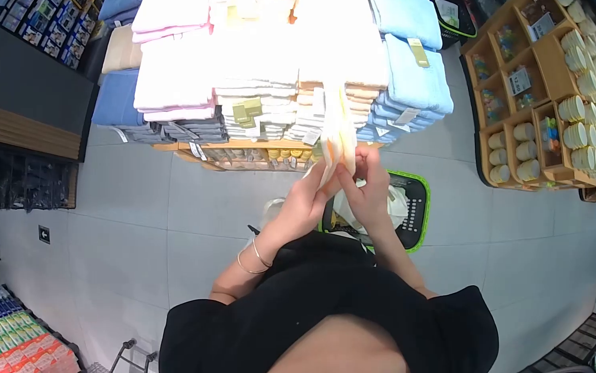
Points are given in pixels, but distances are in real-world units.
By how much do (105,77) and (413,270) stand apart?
0.952 metres

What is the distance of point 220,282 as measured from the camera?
0.397 m

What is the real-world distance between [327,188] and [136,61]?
661 millimetres

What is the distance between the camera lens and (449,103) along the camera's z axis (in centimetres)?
49.2

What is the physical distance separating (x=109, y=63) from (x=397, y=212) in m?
1.415

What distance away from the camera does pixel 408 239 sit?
1.164 meters

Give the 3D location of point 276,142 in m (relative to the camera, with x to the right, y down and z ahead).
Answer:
(-0.075, -0.153, 0.847)

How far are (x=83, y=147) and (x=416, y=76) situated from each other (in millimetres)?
2384

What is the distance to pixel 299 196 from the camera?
328 millimetres

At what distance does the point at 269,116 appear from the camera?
24.05 inches

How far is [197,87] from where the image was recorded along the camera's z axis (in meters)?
0.474

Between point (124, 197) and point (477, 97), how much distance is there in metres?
2.971

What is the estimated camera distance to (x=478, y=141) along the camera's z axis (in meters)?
1.523

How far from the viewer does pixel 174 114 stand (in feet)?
1.752

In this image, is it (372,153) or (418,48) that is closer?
(372,153)

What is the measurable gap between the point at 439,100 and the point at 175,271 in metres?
1.738

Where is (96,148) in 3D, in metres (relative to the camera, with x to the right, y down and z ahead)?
(-1.634, -0.324, 1.488)

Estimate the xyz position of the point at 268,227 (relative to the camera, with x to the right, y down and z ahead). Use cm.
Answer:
(-4.4, 6.2, 36.4)

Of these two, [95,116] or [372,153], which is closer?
[372,153]

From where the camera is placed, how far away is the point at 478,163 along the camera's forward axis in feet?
4.992
